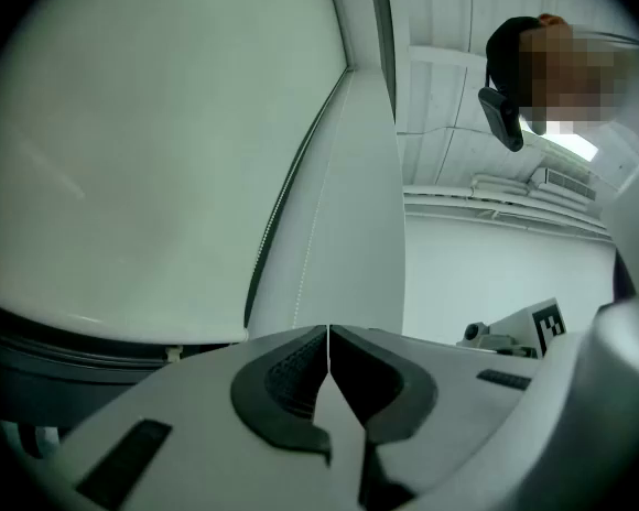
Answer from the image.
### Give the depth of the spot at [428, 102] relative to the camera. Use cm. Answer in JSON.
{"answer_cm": 104.4}

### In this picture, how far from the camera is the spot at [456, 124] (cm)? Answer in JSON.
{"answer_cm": 112.1}

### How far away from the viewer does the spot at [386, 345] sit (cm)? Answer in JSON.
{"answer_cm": 7.7}

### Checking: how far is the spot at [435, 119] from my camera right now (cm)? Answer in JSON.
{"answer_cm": 116.7}

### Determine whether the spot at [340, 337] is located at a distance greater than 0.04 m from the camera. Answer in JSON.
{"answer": true}

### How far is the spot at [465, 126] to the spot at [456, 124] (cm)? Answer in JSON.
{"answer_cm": 10.4}

